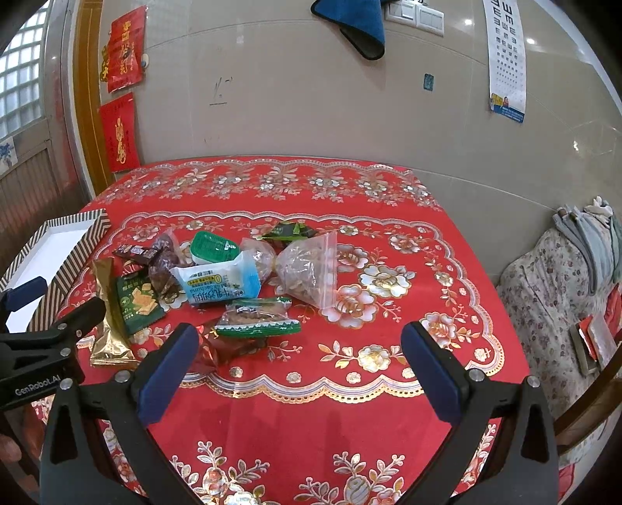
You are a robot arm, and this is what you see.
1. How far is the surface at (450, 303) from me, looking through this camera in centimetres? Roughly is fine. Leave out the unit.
24
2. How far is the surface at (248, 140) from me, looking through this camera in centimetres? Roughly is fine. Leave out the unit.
59
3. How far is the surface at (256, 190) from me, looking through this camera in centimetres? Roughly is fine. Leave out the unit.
44
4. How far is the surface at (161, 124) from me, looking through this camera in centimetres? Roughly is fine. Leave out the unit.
56
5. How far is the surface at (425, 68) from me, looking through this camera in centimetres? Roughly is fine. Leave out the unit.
41
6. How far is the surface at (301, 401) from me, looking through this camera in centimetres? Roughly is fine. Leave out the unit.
17
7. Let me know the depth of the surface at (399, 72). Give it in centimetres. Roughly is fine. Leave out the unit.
44
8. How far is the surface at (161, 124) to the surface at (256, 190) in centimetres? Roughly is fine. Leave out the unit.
44
